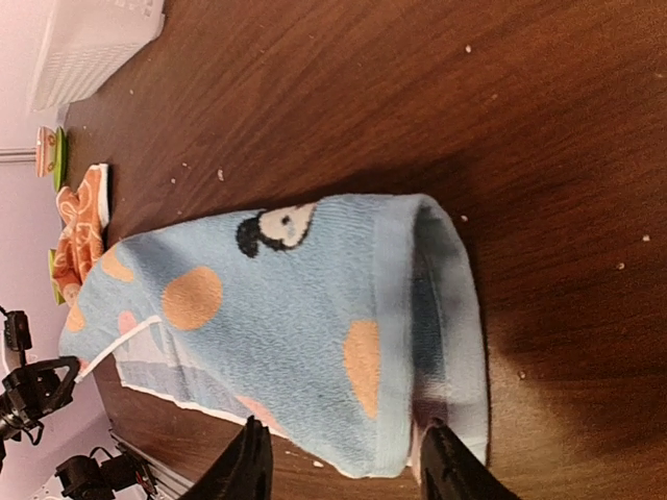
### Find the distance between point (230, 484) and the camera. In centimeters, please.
Somewhere near 6.0 cm.

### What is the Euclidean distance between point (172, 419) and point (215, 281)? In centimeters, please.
Close to 22.6 cm.

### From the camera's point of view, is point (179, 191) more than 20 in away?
no

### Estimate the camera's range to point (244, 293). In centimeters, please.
Depth: 17.8 cm.

